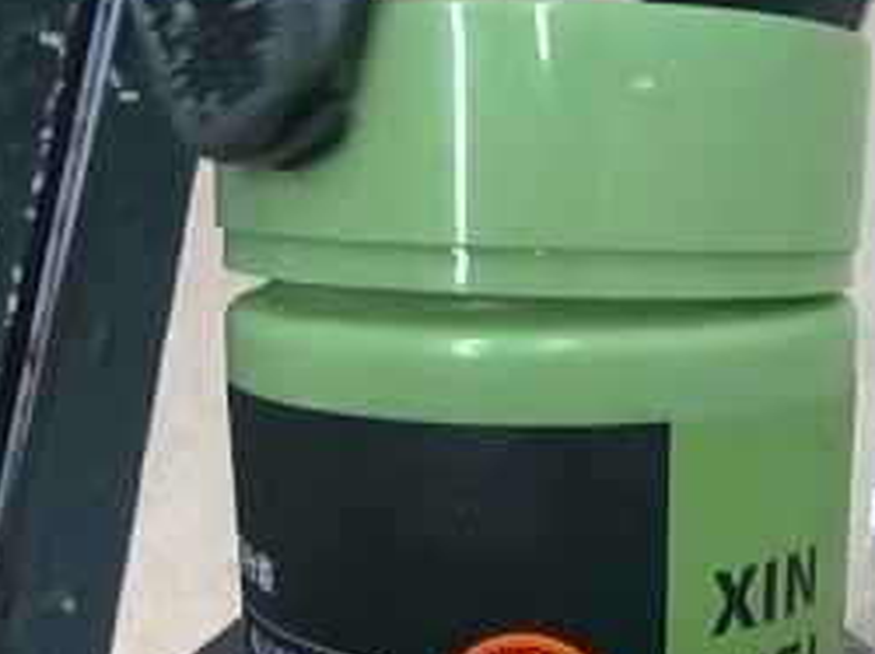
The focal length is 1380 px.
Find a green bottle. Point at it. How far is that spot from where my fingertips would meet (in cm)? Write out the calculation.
Where the fingertips would meet: pixel (550, 638), depth ≈ 14.9 cm
Green bottle: pixel (540, 347), depth ≈ 8.5 cm
Forward = object depth - fingertip depth = 8.5 - 14.9 = -6.4 cm
Right of the fingertips ≈ 0.0 cm
Down from the fingertips ≈ -2.6 cm
Straight-line distance = sqrt(forward^2 + right^2 + down^2) = sqrt((-6.4)^2 + 0.0^2 + (-2.6)^2) = 6.9 cm
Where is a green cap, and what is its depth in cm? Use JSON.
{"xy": [561, 152], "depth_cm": 8.2}
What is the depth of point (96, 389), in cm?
34.4
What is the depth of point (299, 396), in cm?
9.2
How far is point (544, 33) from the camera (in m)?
0.081
